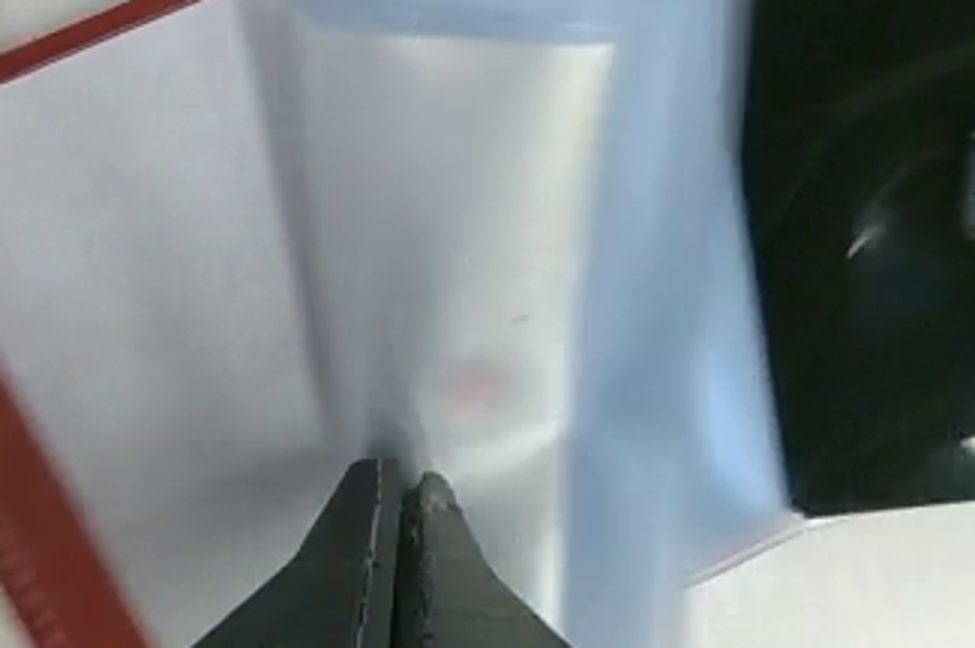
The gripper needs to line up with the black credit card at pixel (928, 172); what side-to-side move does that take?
right: 0.072m

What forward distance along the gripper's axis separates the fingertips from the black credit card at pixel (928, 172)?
0.039m

